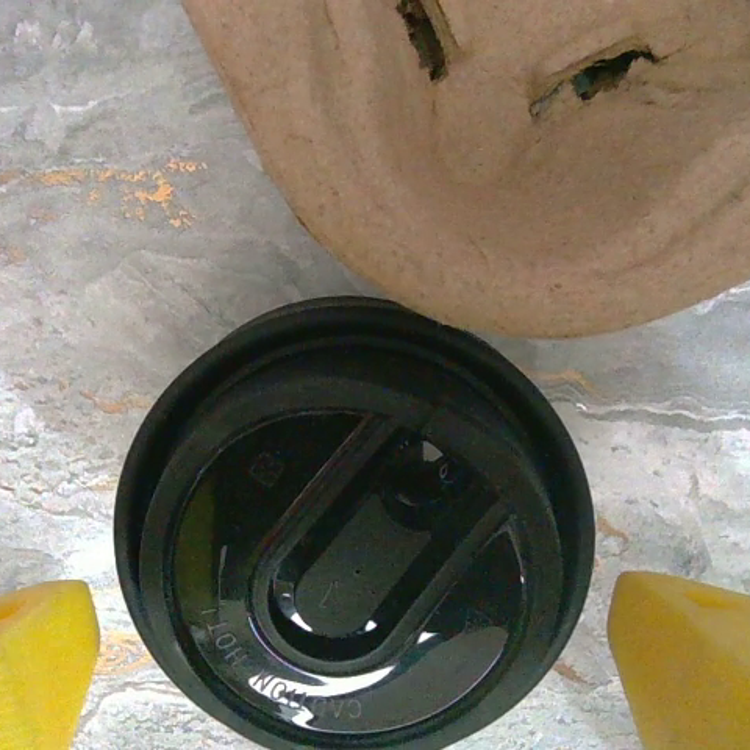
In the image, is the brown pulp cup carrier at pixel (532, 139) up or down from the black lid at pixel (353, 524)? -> up
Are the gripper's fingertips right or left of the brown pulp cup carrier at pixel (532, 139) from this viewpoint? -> left
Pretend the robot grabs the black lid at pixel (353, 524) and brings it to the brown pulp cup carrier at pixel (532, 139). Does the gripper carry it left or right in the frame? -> right
